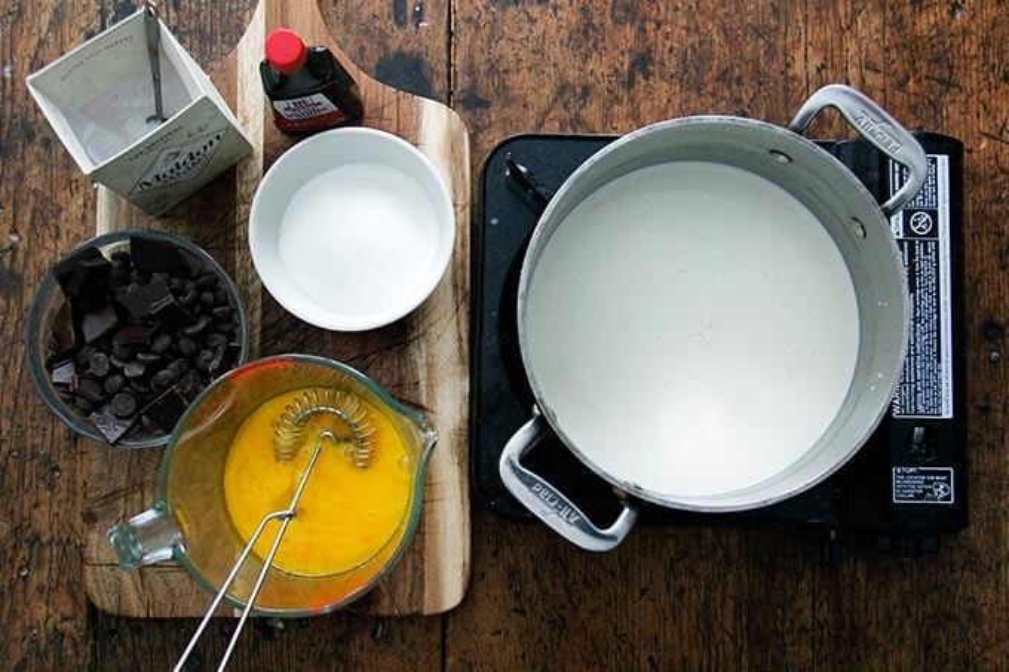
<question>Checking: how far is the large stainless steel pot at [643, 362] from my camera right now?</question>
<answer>91.6 centimeters.</answer>
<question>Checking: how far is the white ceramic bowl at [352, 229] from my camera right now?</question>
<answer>97.0 centimeters.</answer>
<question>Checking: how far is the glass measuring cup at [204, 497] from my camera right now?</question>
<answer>95.0 centimeters.</answer>
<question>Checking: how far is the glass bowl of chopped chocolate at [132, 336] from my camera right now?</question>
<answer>94.3 centimeters.</answer>
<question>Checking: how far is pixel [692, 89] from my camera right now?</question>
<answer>103.0 centimeters.</answer>
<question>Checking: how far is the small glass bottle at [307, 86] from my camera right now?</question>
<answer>93.6 centimeters.</answer>
